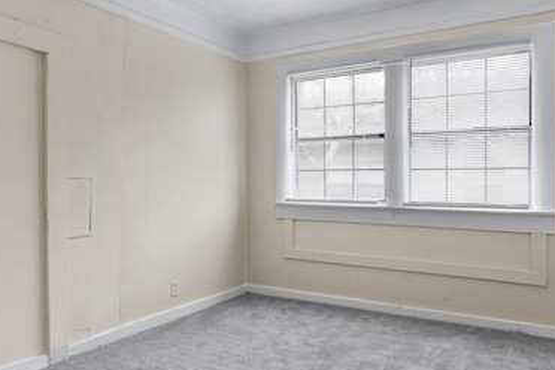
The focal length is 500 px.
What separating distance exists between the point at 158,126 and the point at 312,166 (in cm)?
166

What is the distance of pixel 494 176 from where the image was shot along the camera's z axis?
14.0 ft

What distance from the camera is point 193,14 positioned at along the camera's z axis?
4407 mm

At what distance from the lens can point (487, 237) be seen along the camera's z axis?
4264 millimetres

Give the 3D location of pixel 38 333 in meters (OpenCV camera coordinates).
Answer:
(-1.53, 0.95, 2.98)

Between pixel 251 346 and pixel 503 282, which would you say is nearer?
pixel 251 346

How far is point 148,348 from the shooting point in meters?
3.41

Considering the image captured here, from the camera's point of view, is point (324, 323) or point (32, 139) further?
point (324, 323)

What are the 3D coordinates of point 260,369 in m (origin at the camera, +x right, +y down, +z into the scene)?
(-0.12, 1.16, 3.12)

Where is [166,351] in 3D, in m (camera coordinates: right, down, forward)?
(-0.78, 1.16, 3.36)

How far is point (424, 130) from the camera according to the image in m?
4.48

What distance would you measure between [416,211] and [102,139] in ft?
8.89

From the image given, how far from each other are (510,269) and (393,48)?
2.05m

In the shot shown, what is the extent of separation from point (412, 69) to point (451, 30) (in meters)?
0.41

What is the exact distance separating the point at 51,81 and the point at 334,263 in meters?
3.02

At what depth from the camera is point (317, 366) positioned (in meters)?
3.22

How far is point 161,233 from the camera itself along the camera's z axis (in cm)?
409

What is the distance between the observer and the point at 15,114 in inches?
112

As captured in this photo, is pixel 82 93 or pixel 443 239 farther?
pixel 443 239

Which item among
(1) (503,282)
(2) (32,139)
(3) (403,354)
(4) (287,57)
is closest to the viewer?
(2) (32,139)

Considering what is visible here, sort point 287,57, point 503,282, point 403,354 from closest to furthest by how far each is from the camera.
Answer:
1. point 403,354
2. point 503,282
3. point 287,57

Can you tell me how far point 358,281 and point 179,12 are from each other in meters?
2.90

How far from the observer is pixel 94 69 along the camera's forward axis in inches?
135
